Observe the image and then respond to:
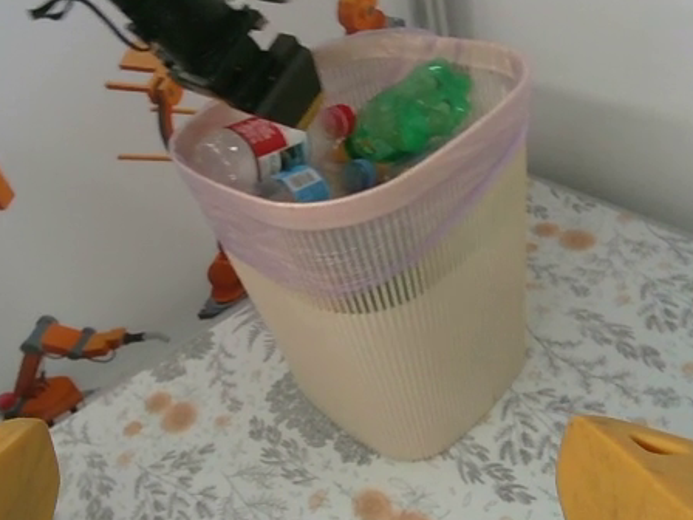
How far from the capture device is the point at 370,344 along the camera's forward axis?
1.481 ft

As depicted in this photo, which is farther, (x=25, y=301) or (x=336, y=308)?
(x=25, y=301)

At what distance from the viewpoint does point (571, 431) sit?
0.310 ft

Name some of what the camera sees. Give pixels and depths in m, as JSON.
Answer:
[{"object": "bin", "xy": [402, 274], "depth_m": 0.408}]

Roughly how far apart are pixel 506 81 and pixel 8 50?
482mm

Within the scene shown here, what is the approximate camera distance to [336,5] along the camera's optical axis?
77.0cm

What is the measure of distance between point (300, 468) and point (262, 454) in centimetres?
4.5

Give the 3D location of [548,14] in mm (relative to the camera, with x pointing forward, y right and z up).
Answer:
(755, 249, 304)

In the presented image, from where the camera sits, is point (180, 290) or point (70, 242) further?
point (180, 290)

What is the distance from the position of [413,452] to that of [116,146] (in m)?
0.46

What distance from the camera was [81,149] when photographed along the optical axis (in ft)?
2.17

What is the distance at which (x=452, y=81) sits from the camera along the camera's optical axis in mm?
503

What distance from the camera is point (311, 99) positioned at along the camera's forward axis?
1.419 ft

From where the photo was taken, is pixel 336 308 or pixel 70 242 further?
pixel 70 242

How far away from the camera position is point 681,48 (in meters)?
0.64

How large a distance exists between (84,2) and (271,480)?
495 mm

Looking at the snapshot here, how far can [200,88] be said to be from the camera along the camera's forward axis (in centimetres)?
42.7

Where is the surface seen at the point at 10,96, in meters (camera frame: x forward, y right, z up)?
(0.597, -0.348, 0.169)
